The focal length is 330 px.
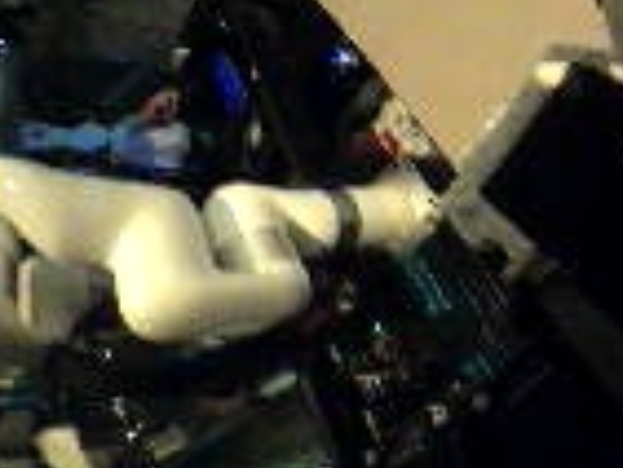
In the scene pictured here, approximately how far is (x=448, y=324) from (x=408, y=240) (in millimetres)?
156

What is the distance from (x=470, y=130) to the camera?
1.292 feet

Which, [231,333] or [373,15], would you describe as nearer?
[231,333]

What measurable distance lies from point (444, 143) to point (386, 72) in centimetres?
16.9

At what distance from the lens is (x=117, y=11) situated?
159.3cm

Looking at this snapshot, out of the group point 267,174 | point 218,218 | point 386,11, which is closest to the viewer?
point 218,218

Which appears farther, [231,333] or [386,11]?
[386,11]

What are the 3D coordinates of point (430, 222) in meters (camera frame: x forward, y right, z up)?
(0.514, 0.189, 0.013)

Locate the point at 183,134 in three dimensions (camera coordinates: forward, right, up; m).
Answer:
(0.969, -0.398, 0.287)

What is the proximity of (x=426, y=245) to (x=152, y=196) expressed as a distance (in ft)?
1.36

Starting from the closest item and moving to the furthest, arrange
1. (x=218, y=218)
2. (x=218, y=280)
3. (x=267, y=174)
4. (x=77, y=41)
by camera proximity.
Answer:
(x=218, y=280) → (x=218, y=218) → (x=267, y=174) → (x=77, y=41)

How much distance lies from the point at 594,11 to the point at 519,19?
9.7 cm

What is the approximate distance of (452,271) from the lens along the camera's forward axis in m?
0.51

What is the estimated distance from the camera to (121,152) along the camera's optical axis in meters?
0.74

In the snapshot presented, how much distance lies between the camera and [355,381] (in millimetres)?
844

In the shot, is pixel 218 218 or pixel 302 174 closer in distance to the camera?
pixel 218 218

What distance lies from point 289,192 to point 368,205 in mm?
126

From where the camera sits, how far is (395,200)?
526 millimetres

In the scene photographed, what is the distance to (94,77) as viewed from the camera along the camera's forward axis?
185.3cm

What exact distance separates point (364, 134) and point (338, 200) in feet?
2.15

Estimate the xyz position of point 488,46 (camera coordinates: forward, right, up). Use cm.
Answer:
(34.8, 22.7, 23.8)

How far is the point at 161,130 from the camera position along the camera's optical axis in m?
0.98

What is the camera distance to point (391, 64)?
1.602ft
